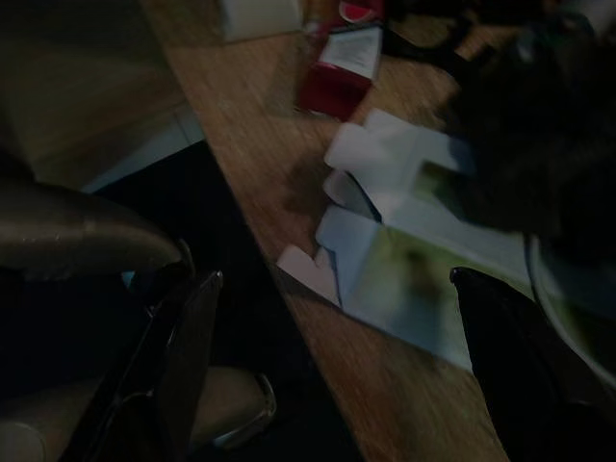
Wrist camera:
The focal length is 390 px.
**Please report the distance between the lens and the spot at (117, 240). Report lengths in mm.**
Roughly 489 millimeters.

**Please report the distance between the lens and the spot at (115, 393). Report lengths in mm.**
Roughly 65 millimeters.

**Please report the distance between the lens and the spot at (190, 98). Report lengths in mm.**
Roughly 199 millimeters.

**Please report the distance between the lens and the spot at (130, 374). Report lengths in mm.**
Roughly 68 millimeters.

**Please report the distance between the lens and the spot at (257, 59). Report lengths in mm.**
Roughly 208 millimeters.

